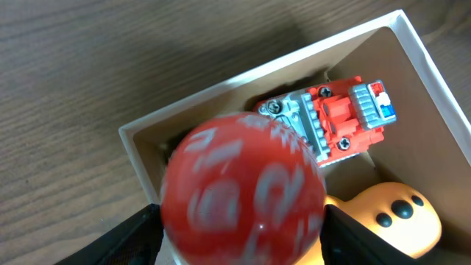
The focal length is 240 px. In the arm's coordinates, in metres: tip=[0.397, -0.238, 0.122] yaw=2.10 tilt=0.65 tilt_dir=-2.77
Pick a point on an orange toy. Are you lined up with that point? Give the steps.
Orange toy: pixel (409, 229)
Spot straight below the gripper: (235, 217)
Error right in the picture ~ 0.130 m
Error up in the picture ~ -0.019 m
Picture right, in the arm's axes = (cos(yaw), sin(yaw)) = (cos(2.10), sin(2.10)) = (-0.505, 0.863)
Picture up, in the arm's axes = (-sin(yaw), cos(yaw)) = (-0.863, -0.505)
Move = error right * picture right + error up * picture up = 0.130 * (-0.505, 0.863) + (-0.019) * (-0.863, -0.505) = (-0.049, 0.122) m
Target = tip + move = (0.397, -0.238) + (-0.049, 0.122) = (0.348, -0.116) m
Length of the move = sqrt((-0.049)**2 + 0.122**2) = 0.131 m
Lined up (within 0.02 m)? 0.131 >= 0.02, so no
